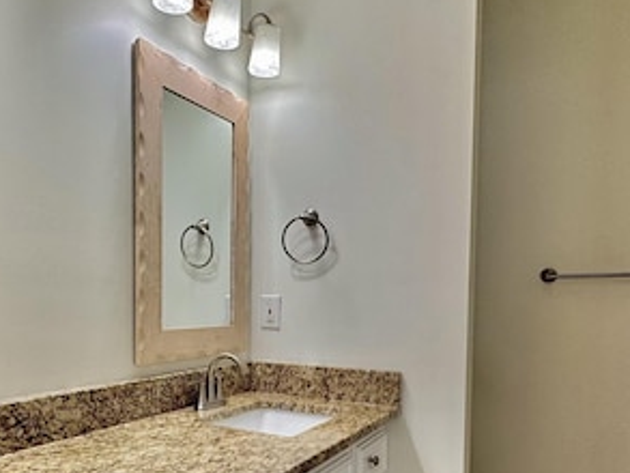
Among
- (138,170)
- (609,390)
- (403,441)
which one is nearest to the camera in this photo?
(138,170)

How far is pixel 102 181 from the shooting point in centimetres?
136

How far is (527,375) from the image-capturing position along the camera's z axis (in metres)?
2.44

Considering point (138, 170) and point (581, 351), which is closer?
point (138, 170)

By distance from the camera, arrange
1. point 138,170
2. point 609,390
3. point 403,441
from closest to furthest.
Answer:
1. point 138,170
2. point 403,441
3. point 609,390

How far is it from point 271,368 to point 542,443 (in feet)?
4.03

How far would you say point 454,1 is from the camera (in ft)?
6.20

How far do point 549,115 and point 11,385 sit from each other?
89.5 inches

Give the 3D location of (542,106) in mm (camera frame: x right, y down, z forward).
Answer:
(851, -475, 2563)

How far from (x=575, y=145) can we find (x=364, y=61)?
1011 mm

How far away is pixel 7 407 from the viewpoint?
0.99 meters

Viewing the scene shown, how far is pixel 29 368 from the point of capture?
1083 millimetres

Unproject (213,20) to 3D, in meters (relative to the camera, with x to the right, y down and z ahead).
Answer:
(-0.33, -0.63, 1.75)

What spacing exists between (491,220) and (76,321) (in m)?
1.87

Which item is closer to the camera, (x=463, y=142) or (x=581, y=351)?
(x=463, y=142)

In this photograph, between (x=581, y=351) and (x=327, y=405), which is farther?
(x=581, y=351)

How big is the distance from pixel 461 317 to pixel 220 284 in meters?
0.75

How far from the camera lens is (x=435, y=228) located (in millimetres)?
1805

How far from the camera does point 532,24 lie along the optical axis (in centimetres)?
262

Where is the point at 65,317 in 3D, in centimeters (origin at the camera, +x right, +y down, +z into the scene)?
(-59, 19, 120)

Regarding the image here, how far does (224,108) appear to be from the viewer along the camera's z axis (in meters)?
1.91

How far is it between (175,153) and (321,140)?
0.55 m

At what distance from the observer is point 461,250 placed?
5.80 feet
